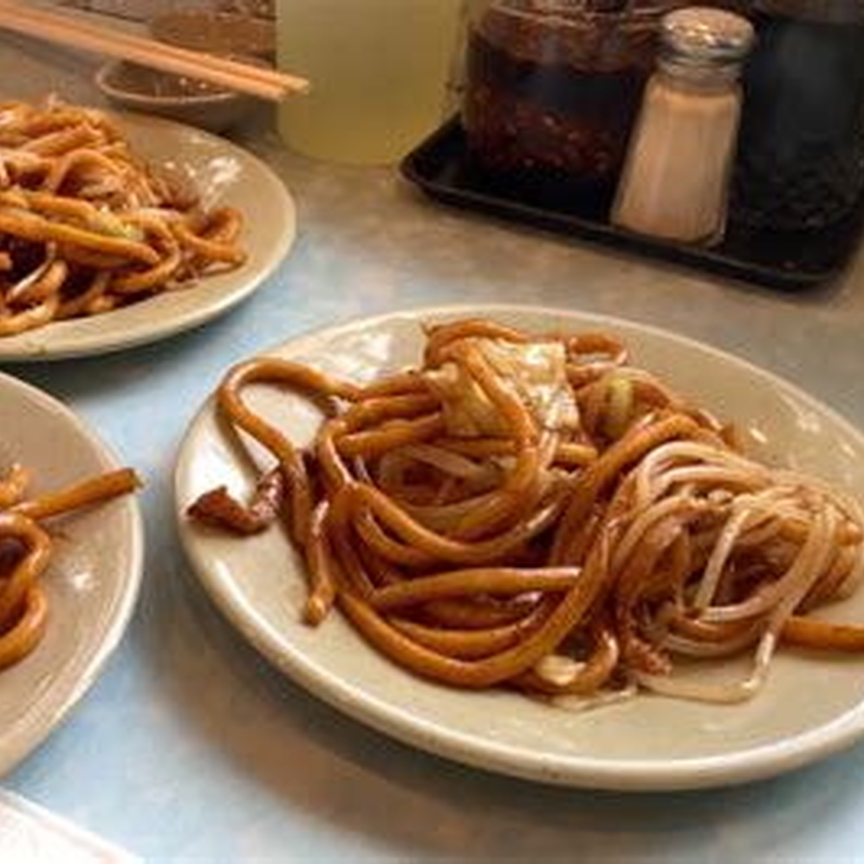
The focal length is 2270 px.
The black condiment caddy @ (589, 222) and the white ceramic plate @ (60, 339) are 235 mm apart.
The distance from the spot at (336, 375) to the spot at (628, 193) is 185 mm.
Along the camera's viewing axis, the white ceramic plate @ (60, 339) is 838 mm out.
